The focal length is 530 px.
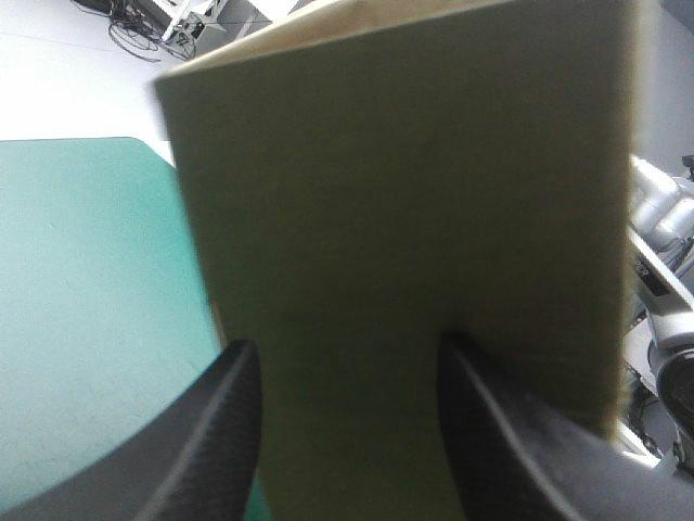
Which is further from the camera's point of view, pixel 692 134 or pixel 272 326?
pixel 692 134

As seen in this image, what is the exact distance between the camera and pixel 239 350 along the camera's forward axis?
10.8cm

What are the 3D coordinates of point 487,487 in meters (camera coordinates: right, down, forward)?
(0.023, 0.041, 0.087)

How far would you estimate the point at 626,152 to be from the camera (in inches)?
3.81

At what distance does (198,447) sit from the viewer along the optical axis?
0.251ft

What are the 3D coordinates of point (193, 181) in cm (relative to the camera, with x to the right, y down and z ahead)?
(-3.5, -1.2, 12.7)

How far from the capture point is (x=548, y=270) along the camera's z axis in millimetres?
107

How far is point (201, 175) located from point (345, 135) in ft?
0.123

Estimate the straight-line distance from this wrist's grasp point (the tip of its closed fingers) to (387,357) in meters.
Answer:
0.011

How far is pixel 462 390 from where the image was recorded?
9.8 centimetres

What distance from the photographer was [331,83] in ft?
0.357

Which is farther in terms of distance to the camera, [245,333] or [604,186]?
[245,333]

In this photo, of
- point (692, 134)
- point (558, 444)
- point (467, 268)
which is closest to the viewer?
point (558, 444)

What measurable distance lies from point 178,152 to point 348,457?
0.088 m

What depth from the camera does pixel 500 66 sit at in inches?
3.83

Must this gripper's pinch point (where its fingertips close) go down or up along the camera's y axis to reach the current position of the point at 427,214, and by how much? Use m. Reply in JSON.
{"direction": "up", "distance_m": 0.036}

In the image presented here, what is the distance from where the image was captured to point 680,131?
3265mm

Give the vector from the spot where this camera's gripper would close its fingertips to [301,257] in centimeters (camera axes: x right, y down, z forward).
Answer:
(-1.1, -2.6, 0.4)

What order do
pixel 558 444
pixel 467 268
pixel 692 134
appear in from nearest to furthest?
pixel 558 444 < pixel 467 268 < pixel 692 134

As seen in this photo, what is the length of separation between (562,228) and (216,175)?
0.076 metres

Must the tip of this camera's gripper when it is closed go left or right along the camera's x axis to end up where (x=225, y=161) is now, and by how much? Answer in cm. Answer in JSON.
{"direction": "left", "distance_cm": 2.8}

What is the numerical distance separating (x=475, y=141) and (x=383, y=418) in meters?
0.071

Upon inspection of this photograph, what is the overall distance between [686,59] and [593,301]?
3839 millimetres

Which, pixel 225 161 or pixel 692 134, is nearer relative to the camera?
pixel 225 161

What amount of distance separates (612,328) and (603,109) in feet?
0.140

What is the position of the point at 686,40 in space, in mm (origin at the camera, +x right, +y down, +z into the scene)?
(2036, -1143, 3203)

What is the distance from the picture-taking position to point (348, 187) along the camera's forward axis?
4.53 inches
